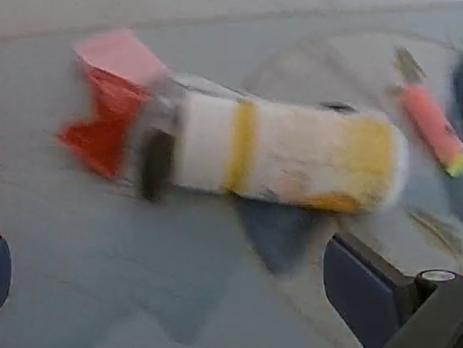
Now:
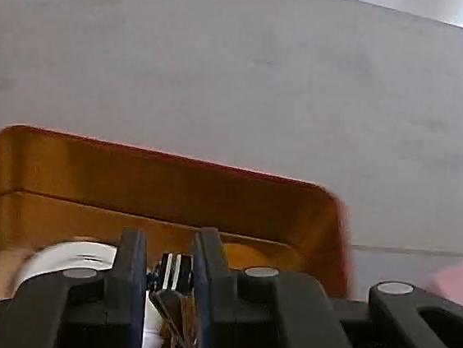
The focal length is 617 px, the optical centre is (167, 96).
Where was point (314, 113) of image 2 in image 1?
out of view
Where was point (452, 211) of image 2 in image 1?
out of view
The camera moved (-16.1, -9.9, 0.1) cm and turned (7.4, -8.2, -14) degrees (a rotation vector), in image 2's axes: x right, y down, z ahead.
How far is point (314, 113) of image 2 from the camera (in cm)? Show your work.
In image 1: out of view, so can't triangulate
Depth ≈ 45.6 cm
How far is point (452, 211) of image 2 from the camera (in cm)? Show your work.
In image 1: out of view, so can't triangulate
Depth ≈ 40.4 cm
